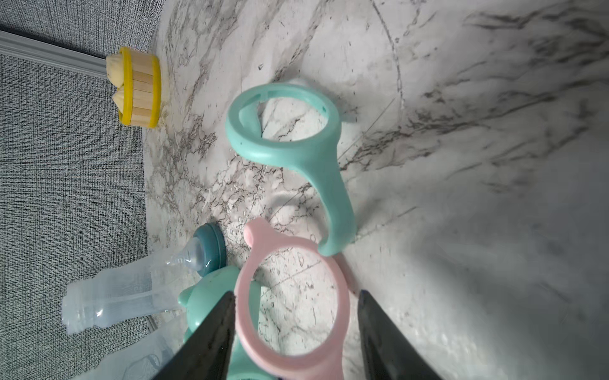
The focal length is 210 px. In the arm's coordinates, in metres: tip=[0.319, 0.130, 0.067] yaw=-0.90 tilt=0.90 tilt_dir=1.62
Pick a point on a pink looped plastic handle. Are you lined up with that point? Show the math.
Pink looped plastic handle: at (341, 303)
Spot straight below the gripper: (359, 272)
Offset right in the image ≈ -0.005 m
Offset up in the image ≈ -0.015 m
Image right, in the arm's axes = (cos(yaw), sin(yaw)) = (cos(-0.90), sin(-0.90)) = (0.622, -0.783)
Image up, in the arm's axes = (-sin(yaw), cos(yaw)) = (0.783, 0.622)
Move = offset right × image right + offset up × image up = -0.005 × (0.622, -0.783) + (-0.015) × (0.783, 0.622) = (-0.015, -0.005) m
Target = tip + move = (0.319, 0.130) + (-0.015, -0.005) = (0.304, 0.125) m
Distance to move = √((-0.015)² + (-0.005)²) = 0.016 m
Lined up (within 0.02 m)? 0.016 < 0.02, so yes
